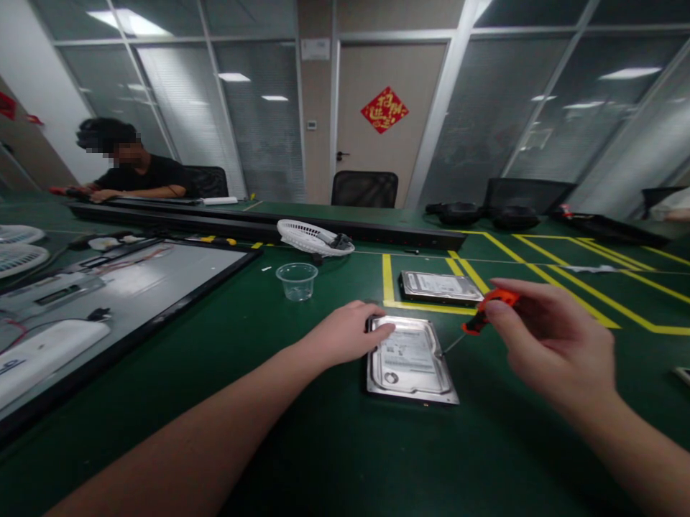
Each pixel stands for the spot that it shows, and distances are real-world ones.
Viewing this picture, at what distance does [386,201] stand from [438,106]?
1430 millimetres

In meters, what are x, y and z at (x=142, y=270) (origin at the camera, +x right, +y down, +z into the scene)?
(-0.451, 0.037, 0.478)

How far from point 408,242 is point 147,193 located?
128.6cm

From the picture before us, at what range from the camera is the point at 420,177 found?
2564 mm

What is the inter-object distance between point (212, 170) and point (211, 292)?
1.721m

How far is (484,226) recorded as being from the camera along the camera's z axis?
0.897 meters

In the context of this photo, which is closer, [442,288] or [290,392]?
[290,392]

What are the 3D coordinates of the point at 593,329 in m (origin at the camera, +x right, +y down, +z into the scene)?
(0.190, 0.072, 0.182)

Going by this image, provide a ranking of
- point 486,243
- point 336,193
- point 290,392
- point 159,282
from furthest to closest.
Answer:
1. point 336,193
2. point 486,243
3. point 159,282
4. point 290,392

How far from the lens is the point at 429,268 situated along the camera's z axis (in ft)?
1.895

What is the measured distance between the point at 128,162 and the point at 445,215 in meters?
1.755

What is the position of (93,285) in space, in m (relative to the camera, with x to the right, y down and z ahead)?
(-0.491, 0.071, 0.414)

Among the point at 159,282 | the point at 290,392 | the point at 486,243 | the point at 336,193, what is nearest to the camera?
the point at 290,392

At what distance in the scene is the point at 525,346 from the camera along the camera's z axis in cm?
19.1

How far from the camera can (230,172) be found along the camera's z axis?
8.990ft

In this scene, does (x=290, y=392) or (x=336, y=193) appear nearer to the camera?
(x=290, y=392)

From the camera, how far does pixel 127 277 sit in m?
0.452

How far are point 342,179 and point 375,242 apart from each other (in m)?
1.150

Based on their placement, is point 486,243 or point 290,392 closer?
point 290,392

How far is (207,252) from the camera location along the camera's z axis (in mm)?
567

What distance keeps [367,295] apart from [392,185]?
1352 millimetres

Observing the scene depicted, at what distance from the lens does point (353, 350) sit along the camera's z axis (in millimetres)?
277

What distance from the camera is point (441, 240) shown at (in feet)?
2.220
